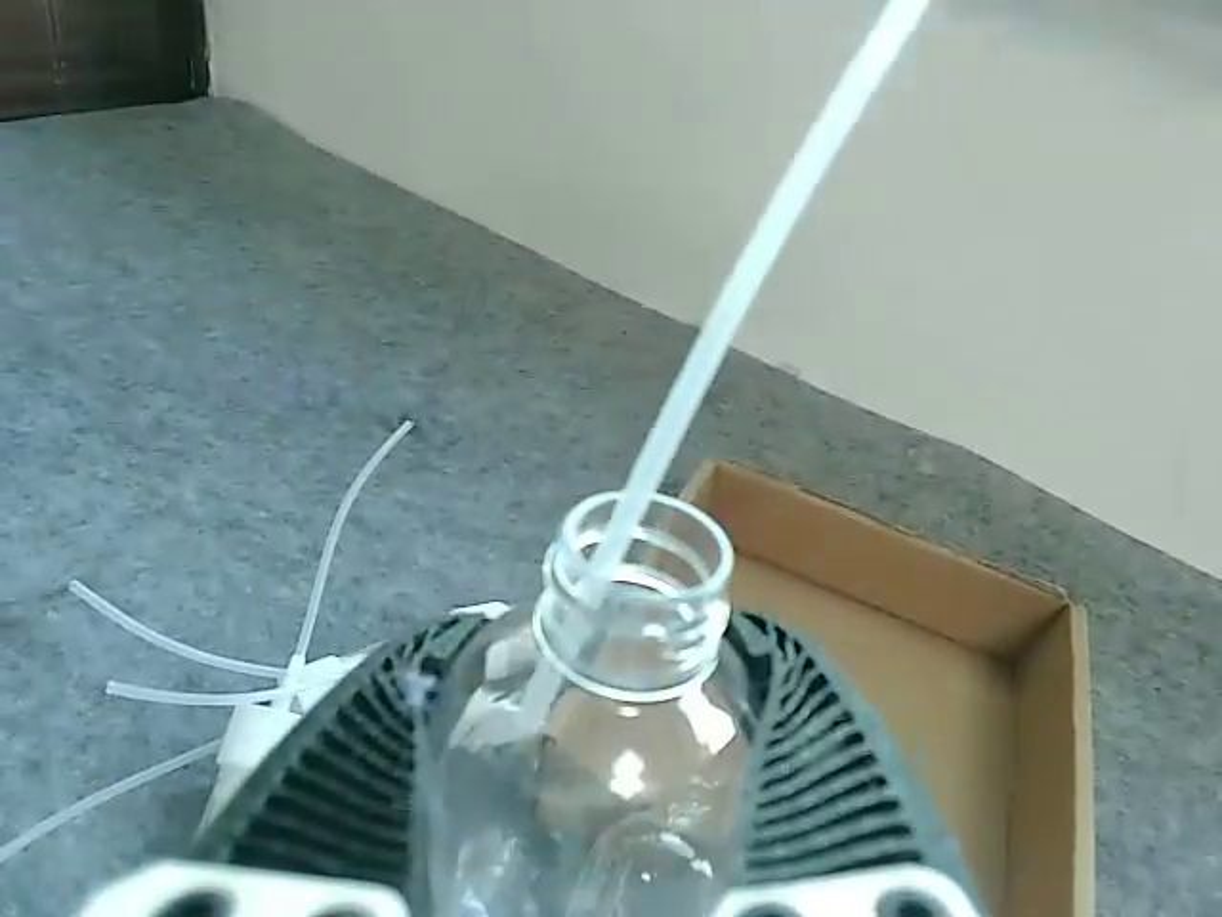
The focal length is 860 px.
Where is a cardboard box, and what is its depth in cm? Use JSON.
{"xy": [961, 650], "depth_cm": 34.8}
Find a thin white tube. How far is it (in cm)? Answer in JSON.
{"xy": [83, 807], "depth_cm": 23.8}
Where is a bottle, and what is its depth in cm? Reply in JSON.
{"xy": [587, 803], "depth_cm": 9.8}
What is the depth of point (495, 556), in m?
0.343
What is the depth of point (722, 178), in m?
0.481
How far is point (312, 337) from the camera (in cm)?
44.4
